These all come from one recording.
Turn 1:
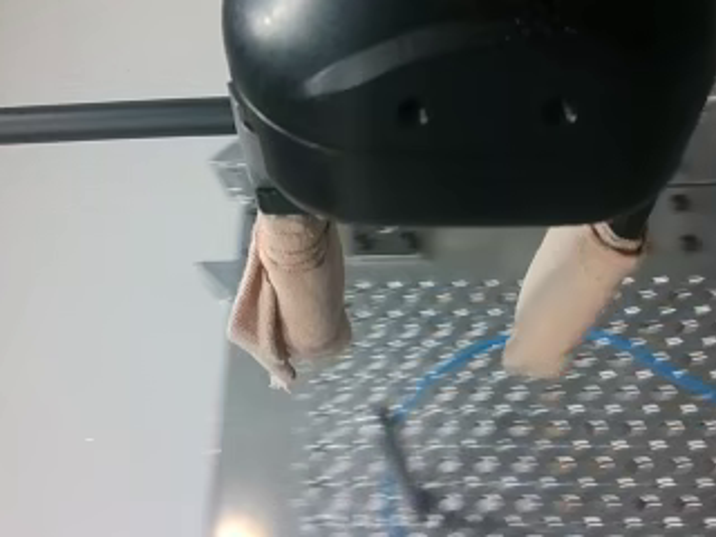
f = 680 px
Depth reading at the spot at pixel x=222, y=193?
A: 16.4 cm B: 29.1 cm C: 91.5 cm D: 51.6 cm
D
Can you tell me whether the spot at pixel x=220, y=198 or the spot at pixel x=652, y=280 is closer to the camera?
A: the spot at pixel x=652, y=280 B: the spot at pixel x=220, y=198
A
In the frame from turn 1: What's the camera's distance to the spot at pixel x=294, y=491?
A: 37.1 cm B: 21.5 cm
A
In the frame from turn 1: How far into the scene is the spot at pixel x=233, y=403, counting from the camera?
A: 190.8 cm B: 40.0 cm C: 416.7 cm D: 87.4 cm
B
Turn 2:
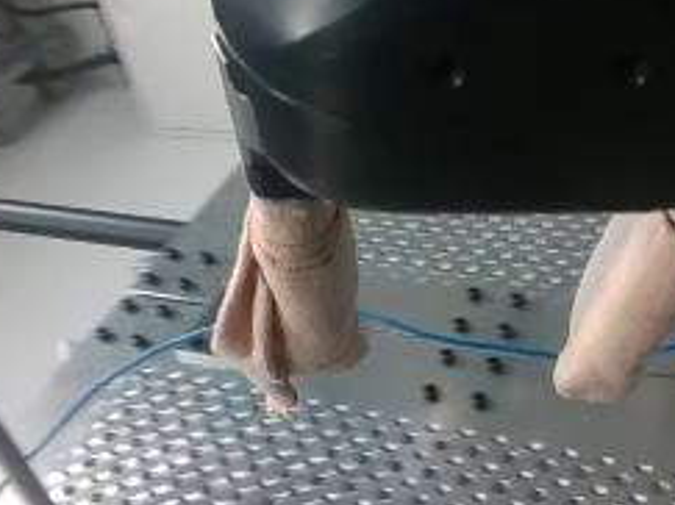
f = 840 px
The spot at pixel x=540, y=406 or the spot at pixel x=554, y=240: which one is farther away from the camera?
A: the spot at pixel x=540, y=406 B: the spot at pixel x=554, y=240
B
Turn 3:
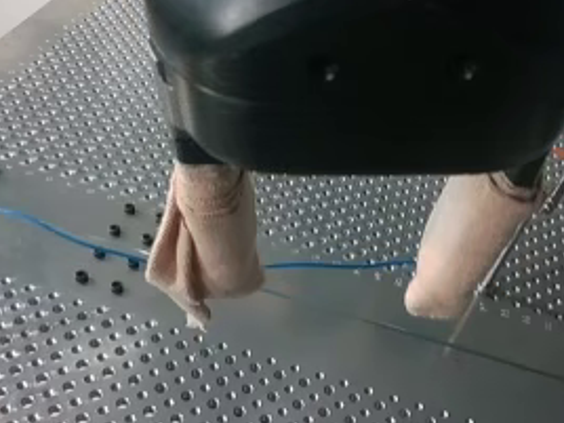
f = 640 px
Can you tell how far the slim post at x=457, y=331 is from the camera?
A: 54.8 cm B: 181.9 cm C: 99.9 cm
A
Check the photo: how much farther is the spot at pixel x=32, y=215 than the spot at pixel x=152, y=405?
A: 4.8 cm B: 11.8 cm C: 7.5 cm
B
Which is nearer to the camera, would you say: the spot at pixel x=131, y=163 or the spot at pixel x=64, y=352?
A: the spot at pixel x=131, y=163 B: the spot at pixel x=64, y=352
B
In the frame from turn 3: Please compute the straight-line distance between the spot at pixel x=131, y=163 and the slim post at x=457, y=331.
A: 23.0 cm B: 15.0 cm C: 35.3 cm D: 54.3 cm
C
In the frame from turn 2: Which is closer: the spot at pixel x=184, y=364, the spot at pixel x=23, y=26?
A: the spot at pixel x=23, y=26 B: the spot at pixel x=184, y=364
B
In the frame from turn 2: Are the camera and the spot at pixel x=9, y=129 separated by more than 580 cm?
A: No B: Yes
A
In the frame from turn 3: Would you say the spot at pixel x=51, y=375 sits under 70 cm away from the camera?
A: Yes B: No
A
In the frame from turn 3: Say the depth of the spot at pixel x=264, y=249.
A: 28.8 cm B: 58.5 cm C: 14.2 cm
B
